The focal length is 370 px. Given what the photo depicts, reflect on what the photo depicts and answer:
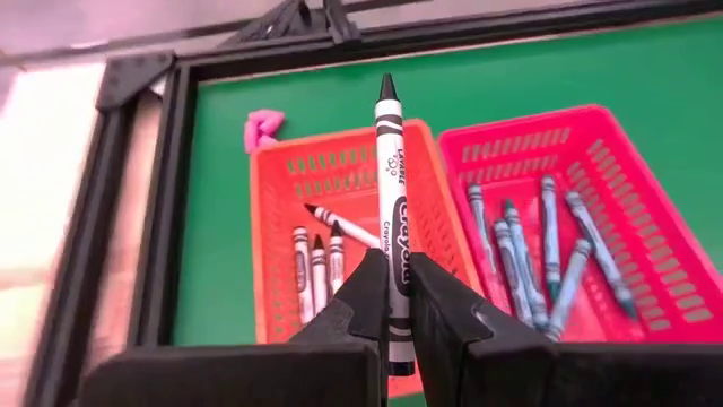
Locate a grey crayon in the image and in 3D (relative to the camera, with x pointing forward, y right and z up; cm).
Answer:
[390,170], at (10.5, 0.7, 1.1)

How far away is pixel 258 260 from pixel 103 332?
0.433 feet

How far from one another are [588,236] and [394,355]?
214mm

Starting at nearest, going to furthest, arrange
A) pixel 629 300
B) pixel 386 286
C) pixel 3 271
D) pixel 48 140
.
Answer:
pixel 386 286
pixel 629 300
pixel 3 271
pixel 48 140

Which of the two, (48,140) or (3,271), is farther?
(48,140)

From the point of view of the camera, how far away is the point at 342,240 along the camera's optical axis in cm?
26.0

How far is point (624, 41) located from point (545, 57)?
76 mm

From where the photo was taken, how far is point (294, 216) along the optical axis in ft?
0.877

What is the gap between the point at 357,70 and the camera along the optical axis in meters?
0.340

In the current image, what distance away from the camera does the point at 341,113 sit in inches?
12.55

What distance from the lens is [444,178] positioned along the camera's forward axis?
21.7 centimetres

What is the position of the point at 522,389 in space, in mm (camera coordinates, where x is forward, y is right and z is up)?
(40, 18, -20)

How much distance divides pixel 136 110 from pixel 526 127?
12.76 inches

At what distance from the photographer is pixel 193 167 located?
0.302 meters

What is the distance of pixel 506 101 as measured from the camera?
12.31 inches

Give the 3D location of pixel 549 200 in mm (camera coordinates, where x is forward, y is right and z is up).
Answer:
(259, 132, 5)

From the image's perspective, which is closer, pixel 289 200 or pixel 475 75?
pixel 289 200

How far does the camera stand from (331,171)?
25.5 cm

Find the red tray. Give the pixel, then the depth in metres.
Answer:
[565,204], 0.265 metres

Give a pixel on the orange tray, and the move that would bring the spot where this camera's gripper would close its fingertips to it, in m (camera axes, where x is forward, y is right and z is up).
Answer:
(340,170), offset (0.146, -0.027, 0.045)
